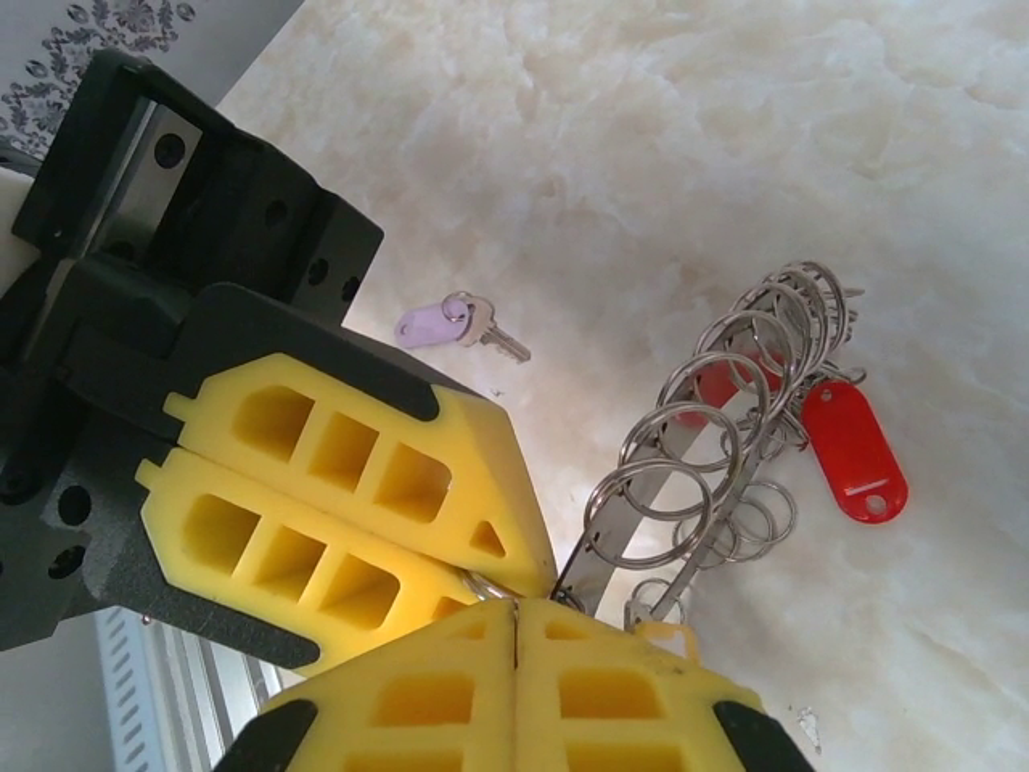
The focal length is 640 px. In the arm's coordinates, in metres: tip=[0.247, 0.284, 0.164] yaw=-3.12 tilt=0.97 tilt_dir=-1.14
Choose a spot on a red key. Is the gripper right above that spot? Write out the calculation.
Red key: pixel (865, 481)
Spot straight below the gripper: (743, 649)
Offset right in the picture ≈ 0.048 m
Offset up in the picture ≈ 0.049 m
Picture right, in the arm's axes = (cos(yaw), sin(yaw)) = (cos(-3.12), sin(-3.12)) = (-1.000, -0.022)
Picture up, in the arm's axes = (-sin(yaw), cos(yaw)) = (0.022, -1.000)
Move = offset right · picture right + offset up · picture up = 0.048 · (-1.000, -0.022) + 0.049 · (0.022, -1.000) = (-0.047, -0.050) m
Target = tip + move = (0.247, 0.284) + (-0.047, -0.050) = (0.200, 0.234) m
Length of the move = √((-0.047)² + (-0.050)²) = 0.069 m
Lined up (within 0.02 m)? 0.069 ≥ 0.02, so no
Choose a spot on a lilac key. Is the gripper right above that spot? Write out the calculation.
Lilac key: pixel (441, 322)
Spot straight below the gripper: (743, 649)
Offset right in the picture ≈ -0.128 m
Offset up in the picture ≈ 0.162 m
Picture right, in the arm's axes = (cos(yaw), sin(yaw)) = (cos(-3.12), sin(-3.12)) = (-1.000, -0.022)
Picture up, in the arm's axes = (-sin(yaw), cos(yaw)) = (0.022, -1.000)
Move = offset right · picture right + offset up · picture up = -0.128 · (-1.000, -0.022) + 0.162 · (0.022, -1.000) = (0.132, -0.159) m
Target = tip + move = (0.247, 0.284) + (0.132, -0.159) = (0.379, 0.125) m
Length of the move = √(0.132² + (-0.159)²) = 0.207 m
Lined up (within 0.02 m)? 0.207 ≥ 0.02, so no
